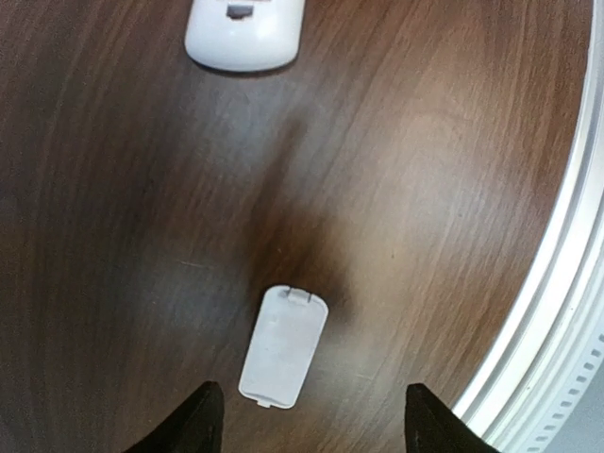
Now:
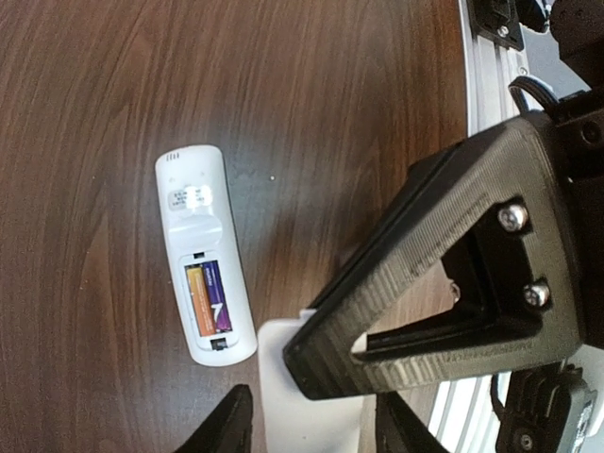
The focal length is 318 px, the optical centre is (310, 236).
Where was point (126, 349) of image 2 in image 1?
[97, 42]
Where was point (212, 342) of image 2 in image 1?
[229, 8]
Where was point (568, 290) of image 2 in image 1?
out of view
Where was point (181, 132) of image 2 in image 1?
out of view
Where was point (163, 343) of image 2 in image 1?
[153, 34]
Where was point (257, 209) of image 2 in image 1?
out of view
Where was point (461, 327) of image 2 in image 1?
on the gripper
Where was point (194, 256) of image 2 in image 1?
out of view
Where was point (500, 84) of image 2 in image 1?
out of view
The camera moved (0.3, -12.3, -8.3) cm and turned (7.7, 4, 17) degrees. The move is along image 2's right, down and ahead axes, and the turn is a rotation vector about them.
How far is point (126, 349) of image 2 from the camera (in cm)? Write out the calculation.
In image 1: (97, 42)
Lens distortion: too large to triangulate
Depth ≈ 19.2 cm
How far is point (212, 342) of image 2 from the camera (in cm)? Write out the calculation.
In image 1: (229, 8)
Lens distortion: too large to triangulate
Depth ≈ 18.4 cm
